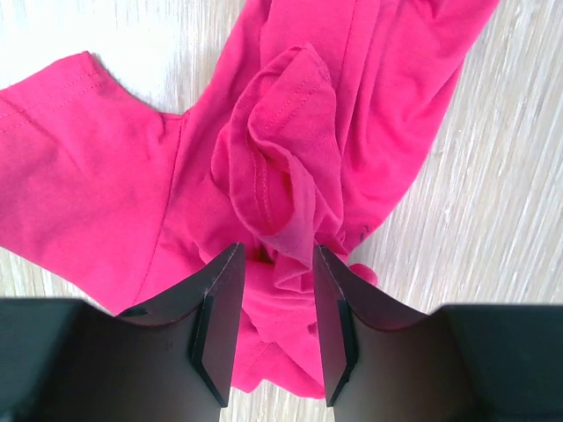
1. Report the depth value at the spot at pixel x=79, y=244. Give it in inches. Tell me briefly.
The spot at pixel x=79, y=244 has a depth from the camera of 8.5in.
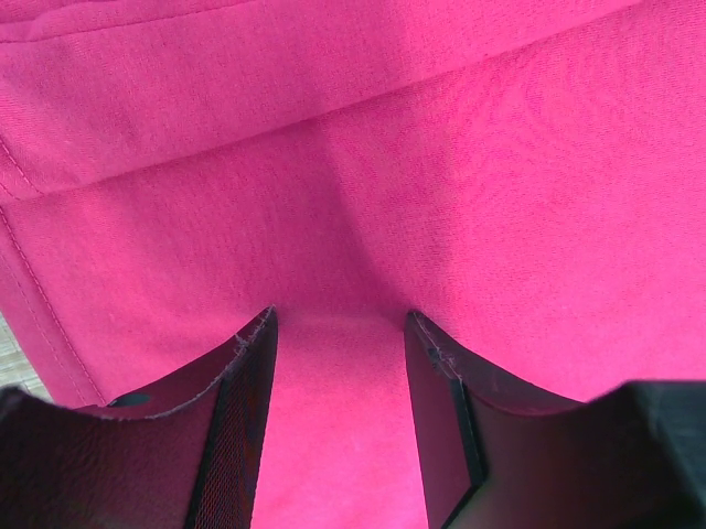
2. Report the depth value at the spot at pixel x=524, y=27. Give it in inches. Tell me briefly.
The spot at pixel x=524, y=27 has a depth from the camera of 4.5in.
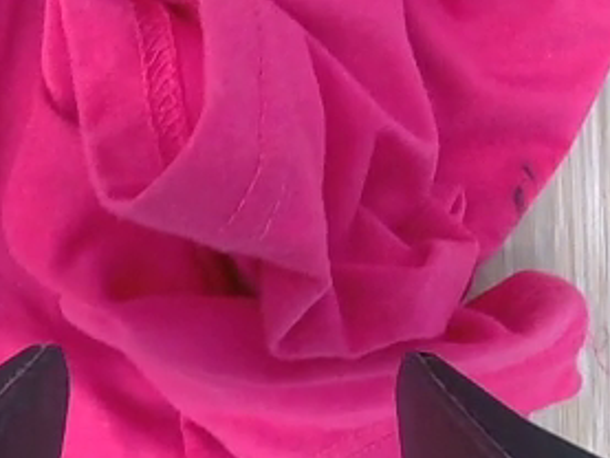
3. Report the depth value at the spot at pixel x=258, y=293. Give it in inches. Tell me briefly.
The spot at pixel x=258, y=293 has a depth from the camera of 7.2in.
